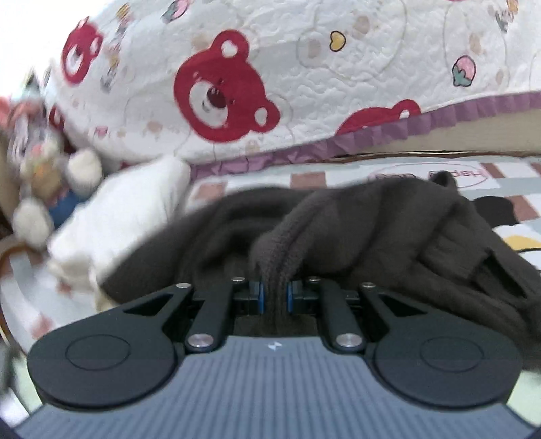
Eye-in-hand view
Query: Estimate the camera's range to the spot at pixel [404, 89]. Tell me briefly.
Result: Roughly 41.9 centimeters.
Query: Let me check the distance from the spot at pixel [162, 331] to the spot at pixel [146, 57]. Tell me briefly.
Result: Roughly 60.0 centimeters in a straight line.
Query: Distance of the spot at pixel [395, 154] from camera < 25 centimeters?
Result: Nope
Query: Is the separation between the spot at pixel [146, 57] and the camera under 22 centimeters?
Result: Nope
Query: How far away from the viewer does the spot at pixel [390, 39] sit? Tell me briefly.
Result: About 36.6 centimeters from the camera.
